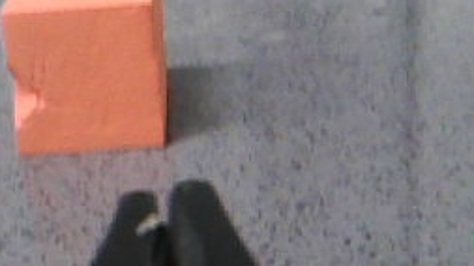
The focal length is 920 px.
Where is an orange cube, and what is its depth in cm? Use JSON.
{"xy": [83, 21], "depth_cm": 35.2}
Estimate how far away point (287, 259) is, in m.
0.296
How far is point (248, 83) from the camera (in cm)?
42.3
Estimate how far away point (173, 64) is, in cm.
44.8
